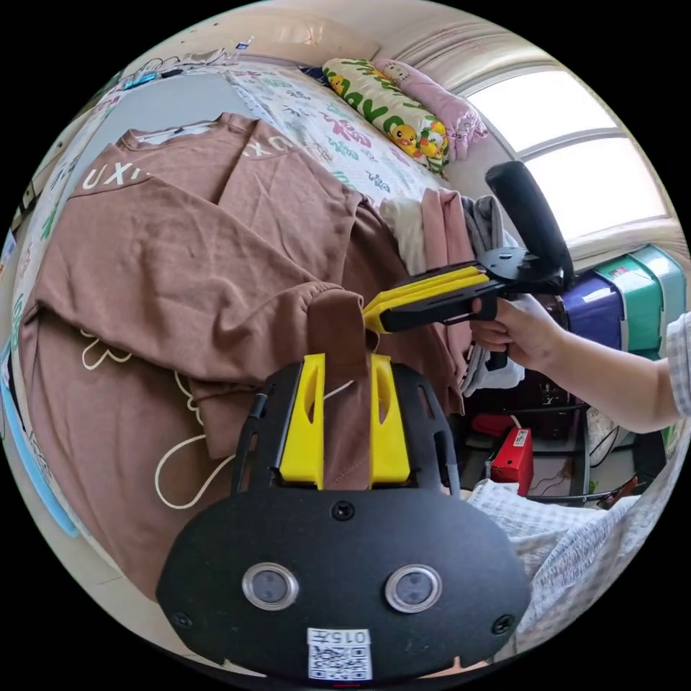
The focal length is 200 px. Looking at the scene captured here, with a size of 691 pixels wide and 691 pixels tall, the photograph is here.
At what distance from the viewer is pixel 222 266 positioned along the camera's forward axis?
0.152 m

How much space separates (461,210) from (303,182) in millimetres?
226

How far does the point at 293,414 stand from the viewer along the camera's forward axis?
80 mm

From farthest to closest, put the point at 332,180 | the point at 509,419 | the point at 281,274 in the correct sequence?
the point at 509,419 → the point at 332,180 → the point at 281,274

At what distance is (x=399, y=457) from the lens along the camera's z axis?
0.065 meters

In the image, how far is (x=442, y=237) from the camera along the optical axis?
0.229 m

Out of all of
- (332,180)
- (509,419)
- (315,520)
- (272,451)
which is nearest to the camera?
(315,520)

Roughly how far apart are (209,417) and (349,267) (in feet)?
0.720

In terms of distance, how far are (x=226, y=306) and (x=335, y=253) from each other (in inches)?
5.62

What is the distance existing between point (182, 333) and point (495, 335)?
264 millimetres

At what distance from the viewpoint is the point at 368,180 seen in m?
0.349

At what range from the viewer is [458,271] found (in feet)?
0.464

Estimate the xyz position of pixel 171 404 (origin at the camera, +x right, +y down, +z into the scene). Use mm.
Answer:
(-139, 42, 120)

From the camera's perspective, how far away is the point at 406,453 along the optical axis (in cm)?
6.6

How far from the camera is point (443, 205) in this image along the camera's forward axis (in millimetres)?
221

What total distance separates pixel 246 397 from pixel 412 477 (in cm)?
13.9

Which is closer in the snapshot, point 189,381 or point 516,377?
point 189,381

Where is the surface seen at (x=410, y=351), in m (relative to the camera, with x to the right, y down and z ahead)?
(0.086, -0.001, 0.265)

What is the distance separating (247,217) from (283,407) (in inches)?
8.37

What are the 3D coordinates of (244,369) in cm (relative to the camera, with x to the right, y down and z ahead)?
(-7.6, 1.3, 13.8)

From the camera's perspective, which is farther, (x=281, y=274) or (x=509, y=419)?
(x=509, y=419)

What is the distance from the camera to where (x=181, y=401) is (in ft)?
0.411

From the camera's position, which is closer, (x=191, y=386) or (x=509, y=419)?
(x=191, y=386)
